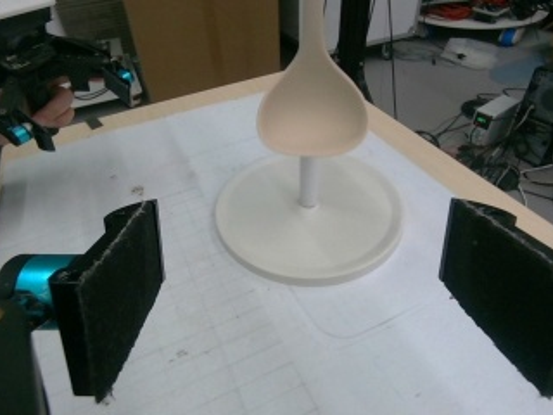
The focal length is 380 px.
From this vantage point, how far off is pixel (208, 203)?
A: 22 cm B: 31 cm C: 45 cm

C

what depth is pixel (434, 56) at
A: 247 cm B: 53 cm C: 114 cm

A

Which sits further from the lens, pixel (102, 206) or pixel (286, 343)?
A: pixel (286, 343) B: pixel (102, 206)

B

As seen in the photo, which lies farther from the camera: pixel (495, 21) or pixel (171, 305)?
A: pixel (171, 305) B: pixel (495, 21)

B

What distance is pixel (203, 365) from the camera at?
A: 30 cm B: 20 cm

A

